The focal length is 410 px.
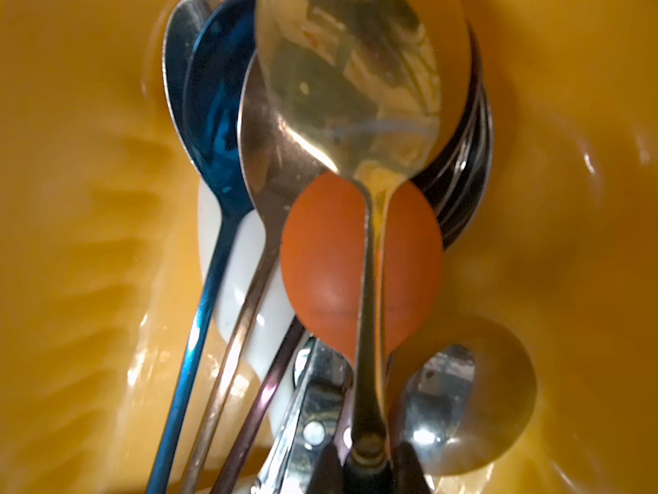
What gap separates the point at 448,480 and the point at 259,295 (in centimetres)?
8.6

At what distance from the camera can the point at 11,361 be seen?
11.0 cm

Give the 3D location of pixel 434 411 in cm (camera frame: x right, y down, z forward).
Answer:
(3.0, 4.3, 11.5)

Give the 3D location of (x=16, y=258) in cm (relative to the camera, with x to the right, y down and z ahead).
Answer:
(-7.1, 0.2, 10.0)

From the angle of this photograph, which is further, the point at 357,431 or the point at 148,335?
the point at 148,335

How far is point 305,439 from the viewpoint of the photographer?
4.73 inches

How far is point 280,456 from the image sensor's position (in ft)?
0.412

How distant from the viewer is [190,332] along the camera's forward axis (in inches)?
5.42

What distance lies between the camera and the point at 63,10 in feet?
0.279

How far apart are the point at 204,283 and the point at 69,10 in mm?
75

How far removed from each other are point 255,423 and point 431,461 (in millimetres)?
55

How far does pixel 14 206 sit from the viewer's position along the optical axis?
9.5cm

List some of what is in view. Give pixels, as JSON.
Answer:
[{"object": "spoon", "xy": [361, 55]}]

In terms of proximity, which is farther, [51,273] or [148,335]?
[148,335]

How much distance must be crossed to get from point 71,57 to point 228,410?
10.8cm

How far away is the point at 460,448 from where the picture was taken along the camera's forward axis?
0.382 ft

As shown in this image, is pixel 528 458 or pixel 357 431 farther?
pixel 528 458

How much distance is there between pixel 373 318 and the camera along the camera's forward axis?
0.283 ft
